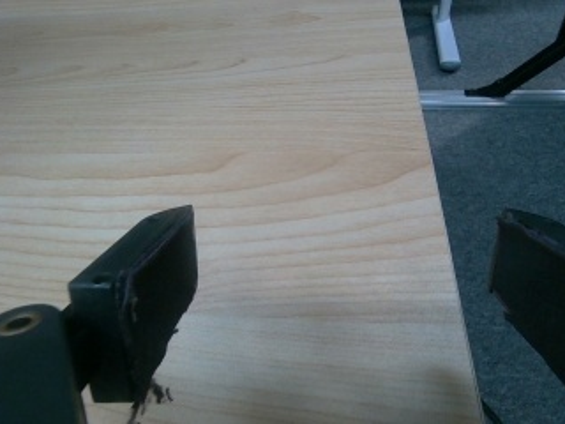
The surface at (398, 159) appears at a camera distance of 17.6 centimetres.
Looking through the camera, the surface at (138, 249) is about 7.7 centimetres away.
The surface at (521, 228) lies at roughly 8.1 centimetres from the camera.
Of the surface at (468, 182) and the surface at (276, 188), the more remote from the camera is the surface at (468, 182).
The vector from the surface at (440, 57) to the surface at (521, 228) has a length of 147.9 centimetres.
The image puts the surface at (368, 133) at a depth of 19.1 centimetres.
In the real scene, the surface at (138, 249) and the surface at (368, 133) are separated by 14.2 centimetres, point to point.
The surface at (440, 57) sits 134.7 centimetres from the camera.
